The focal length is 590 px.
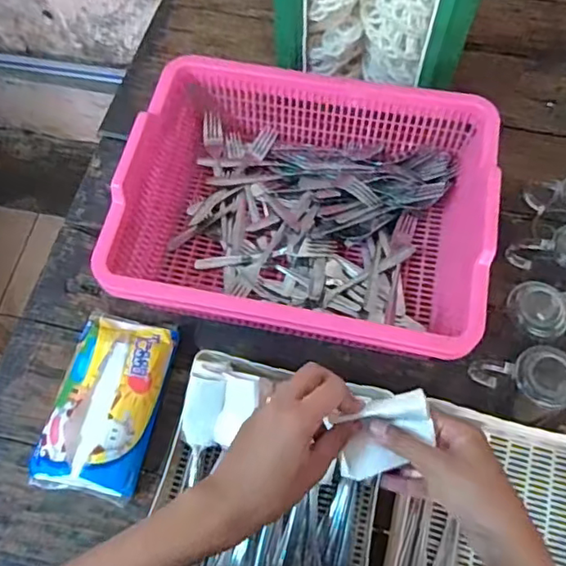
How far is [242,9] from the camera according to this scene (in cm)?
89.3

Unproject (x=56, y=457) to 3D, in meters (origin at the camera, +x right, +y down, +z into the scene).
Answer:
(-0.224, 0.172, 0.580)

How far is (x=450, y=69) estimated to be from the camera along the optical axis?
0.73 m

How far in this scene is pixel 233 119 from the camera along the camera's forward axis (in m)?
0.74

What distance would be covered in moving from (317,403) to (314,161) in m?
0.41

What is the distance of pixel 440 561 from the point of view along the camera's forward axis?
561mm

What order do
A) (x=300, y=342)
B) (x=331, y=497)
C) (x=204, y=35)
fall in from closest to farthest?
1. (x=331, y=497)
2. (x=300, y=342)
3. (x=204, y=35)

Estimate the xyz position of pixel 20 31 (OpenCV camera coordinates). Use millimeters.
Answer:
(-653, -627, 1465)

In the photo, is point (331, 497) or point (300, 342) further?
point (300, 342)

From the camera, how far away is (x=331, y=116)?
2.417 feet

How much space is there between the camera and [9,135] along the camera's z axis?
5.447ft

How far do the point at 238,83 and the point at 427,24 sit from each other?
231 millimetres

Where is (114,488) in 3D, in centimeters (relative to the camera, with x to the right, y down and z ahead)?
(-16.7, 20.4, 58.4)

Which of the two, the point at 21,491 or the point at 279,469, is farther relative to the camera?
the point at 21,491

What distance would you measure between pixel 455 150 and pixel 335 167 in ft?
0.47

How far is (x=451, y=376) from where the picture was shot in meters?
0.65

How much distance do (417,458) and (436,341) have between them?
17.6 cm

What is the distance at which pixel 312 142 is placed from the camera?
2.463ft

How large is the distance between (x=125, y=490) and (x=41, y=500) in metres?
0.09

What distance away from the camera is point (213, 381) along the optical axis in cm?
57.2

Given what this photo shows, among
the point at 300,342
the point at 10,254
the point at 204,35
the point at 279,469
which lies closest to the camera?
the point at 279,469

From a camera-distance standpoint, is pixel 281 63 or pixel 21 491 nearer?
pixel 21 491

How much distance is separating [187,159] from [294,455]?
462mm
